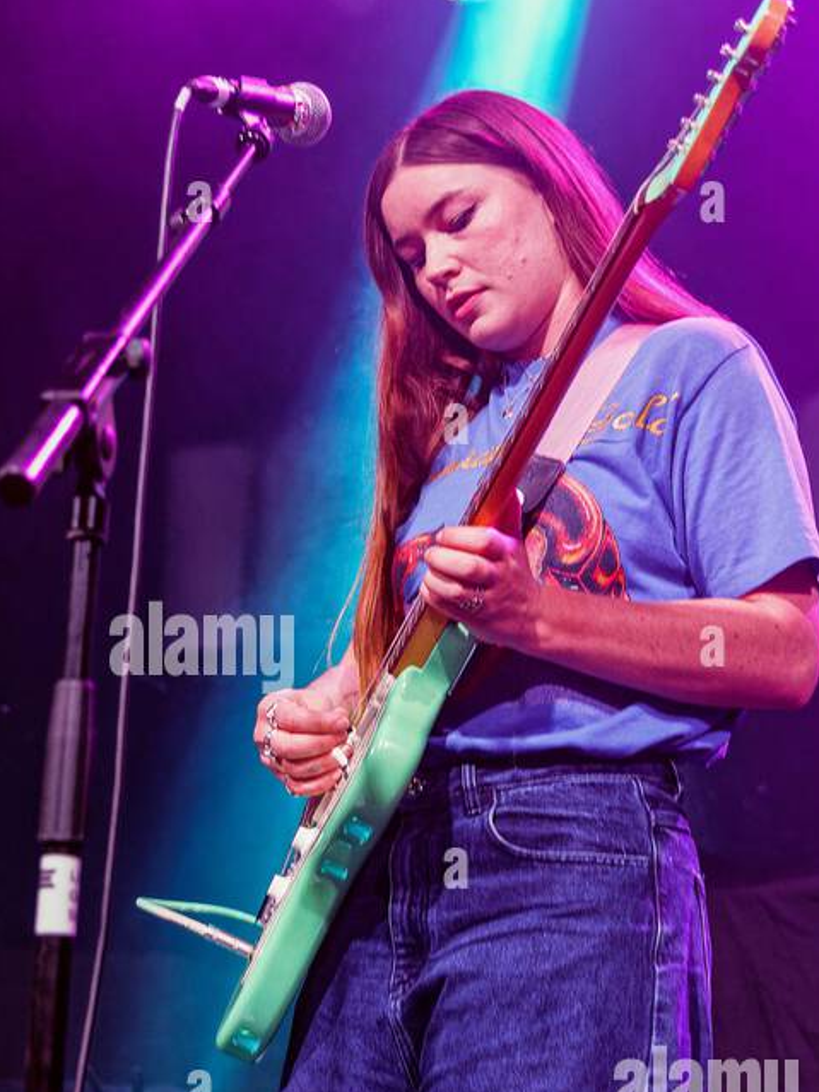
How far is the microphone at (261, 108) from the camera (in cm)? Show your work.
Opposite edges: (189, 98), (332, 109)
Actual size across the view ≈ 20.4 cm
Size in the image = sqrt((332 - 189)^2 + (109 - 98)^2) = 143 px
Focal length ≈ 1870 px
Distance = focal length * actual size / size in the image = 1870 * 20.4 / 143 = 266.8 cm
